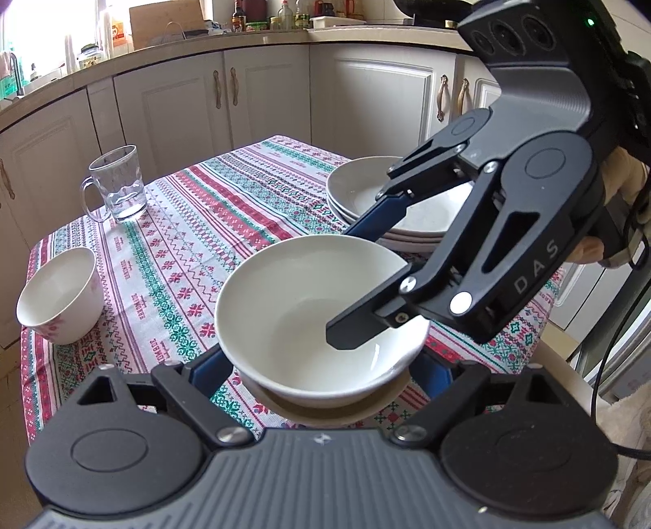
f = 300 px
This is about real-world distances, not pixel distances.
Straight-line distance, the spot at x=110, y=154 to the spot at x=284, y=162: 294 mm.
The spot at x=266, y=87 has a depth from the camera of 962 mm.
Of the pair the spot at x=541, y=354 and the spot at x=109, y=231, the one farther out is the spot at x=109, y=231.
